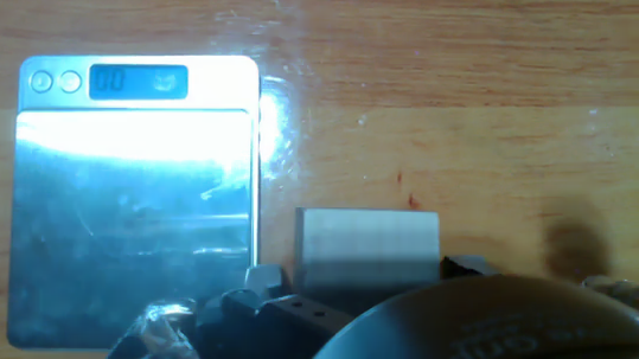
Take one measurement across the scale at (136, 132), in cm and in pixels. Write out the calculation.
True span: about 12.1 cm
Edges: (13, 201), (257, 203)
Span in pixels = sqrt((257 - 13)^2 + (203 - 201)^2) = 244 px
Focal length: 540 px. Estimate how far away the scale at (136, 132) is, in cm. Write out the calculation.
Distance from the camera = focal length * true span / span in pixels = 540 * 12.1 / 244 = 26.8 cm
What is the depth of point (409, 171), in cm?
28.1
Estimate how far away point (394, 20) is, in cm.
28.5
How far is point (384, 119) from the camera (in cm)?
28.2
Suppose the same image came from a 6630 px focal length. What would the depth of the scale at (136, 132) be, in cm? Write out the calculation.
Distance from the camera = focal length * true span / span in pixels = 6630 * 12.1 / 244 = 328.8 cm
